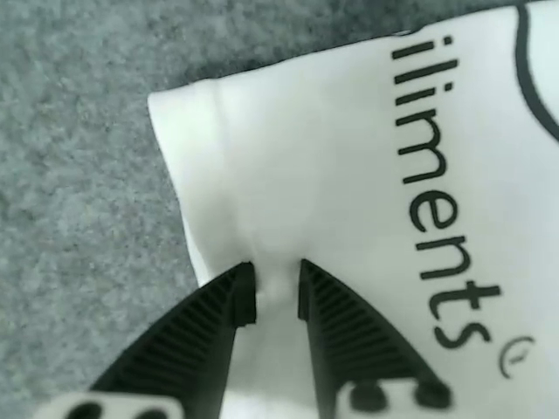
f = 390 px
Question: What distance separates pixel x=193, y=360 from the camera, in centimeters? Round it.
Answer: About 9 cm.

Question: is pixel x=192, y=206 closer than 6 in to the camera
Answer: Yes.

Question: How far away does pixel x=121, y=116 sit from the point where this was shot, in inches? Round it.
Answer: About 5 in.

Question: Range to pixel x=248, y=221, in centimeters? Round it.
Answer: About 12 cm.

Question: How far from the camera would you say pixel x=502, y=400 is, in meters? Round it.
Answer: About 0.12 m.

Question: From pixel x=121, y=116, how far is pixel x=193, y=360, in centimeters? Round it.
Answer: About 8 cm.

